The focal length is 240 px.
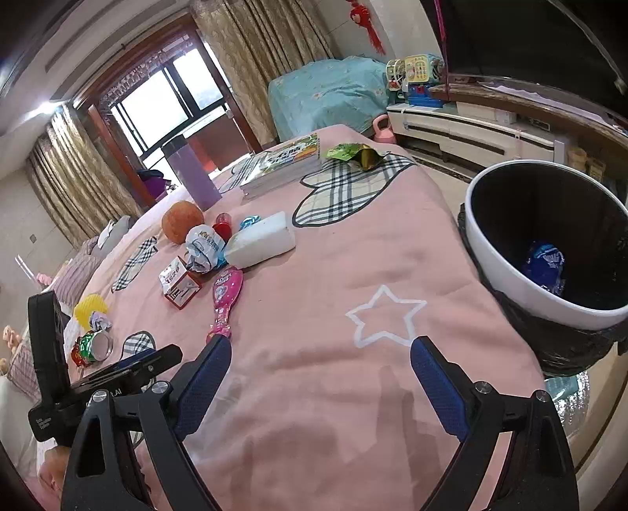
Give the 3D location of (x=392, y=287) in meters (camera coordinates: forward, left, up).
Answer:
(0.180, -0.056, -0.014)

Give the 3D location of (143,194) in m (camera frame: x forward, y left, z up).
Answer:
(2.050, 1.924, 0.826)

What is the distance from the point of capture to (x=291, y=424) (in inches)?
5.30

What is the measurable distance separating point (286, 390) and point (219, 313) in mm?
116

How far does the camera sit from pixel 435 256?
0.577 ft

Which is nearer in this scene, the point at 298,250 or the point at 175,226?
the point at 298,250

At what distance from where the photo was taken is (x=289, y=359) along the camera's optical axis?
0.171m

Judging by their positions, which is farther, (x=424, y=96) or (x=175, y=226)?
(x=424, y=96)

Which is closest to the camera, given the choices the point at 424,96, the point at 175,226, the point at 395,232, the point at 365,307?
the point at 365,307

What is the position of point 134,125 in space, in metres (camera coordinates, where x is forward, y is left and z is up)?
(2.503, 2.968, 2.324)

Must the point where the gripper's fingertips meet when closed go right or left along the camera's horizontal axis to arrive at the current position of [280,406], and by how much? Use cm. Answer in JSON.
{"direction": "left", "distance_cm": 2.8}

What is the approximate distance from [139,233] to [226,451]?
177.6 cm

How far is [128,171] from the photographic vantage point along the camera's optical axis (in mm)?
1818

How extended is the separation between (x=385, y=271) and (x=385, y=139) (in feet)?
5.353

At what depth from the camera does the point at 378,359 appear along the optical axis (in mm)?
145

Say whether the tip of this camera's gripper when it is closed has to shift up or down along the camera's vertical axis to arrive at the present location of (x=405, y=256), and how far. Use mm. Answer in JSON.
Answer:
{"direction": "up", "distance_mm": 47}

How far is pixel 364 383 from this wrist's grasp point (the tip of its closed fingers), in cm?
4.4

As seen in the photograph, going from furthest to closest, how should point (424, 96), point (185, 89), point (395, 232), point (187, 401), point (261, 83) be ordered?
point (185, 89), point (261, 83), point (424, 96), point (395, 232), point (187, 401)

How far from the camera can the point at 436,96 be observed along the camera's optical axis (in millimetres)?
896

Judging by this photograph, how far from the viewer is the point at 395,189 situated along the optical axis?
266mm

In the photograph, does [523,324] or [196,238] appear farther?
[196,238]

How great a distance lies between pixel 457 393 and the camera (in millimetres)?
65

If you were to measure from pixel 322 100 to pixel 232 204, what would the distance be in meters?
1.402

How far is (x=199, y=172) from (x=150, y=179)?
3144mm

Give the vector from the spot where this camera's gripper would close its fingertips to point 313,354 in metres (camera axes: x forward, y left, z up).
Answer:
(0.037, 0.005, -0.024)

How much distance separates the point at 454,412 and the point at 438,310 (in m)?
0.094

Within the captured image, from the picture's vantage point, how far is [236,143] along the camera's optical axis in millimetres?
3279
